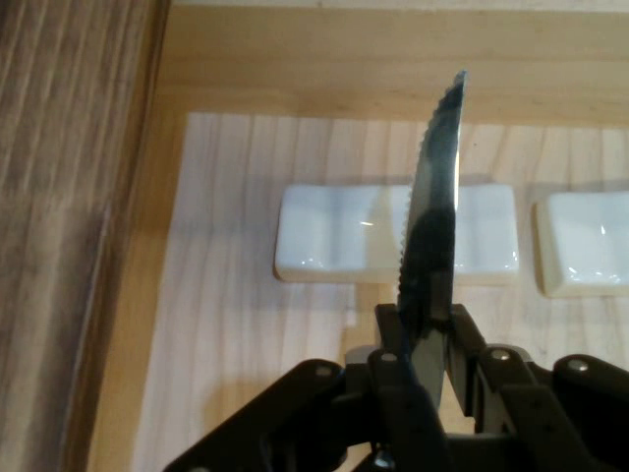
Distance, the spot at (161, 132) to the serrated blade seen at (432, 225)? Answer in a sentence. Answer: The distance separating the spot at (161, 132) and the serrated blade seen at (432, 225) is roughly 187mm.
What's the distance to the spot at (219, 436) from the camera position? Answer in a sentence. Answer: The picture puts the spot at (219, 436) at a depth of 109mm.
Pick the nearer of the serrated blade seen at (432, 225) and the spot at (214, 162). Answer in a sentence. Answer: Looking at the serrated blade seen at (432, 225) and the spot at (214, 162), what sits nearer the lens is the serrated blade seen at (432, 225).
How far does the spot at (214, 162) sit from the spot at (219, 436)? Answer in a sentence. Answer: The distance of the spot at (219, 436) from the spot at (214, 162) is about 206mm.
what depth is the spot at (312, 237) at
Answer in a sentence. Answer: The depth of the spot at (312, 237) is 270mm.
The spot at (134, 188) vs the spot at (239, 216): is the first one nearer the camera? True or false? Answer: true
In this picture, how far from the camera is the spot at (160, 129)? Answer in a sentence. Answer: Looking through the camera, the spot at (160, 129) is about 307mm away.
